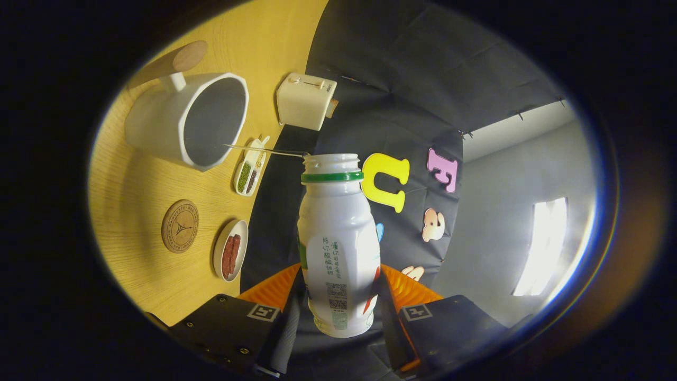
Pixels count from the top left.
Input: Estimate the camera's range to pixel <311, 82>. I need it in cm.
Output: ~42.7 cm
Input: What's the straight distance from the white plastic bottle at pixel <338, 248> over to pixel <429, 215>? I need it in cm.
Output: ~101.5 cm
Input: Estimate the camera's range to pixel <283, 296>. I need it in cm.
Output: ~8.3 cm
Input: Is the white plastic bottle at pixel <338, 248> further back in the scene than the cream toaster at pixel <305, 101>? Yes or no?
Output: no
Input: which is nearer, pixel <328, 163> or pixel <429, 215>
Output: pixel <328, 163>
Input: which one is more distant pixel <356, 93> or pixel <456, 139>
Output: pixel <456, 139>
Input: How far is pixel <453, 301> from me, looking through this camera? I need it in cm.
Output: ~6.0 cm
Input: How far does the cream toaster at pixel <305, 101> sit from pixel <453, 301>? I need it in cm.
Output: ~57.3 cm
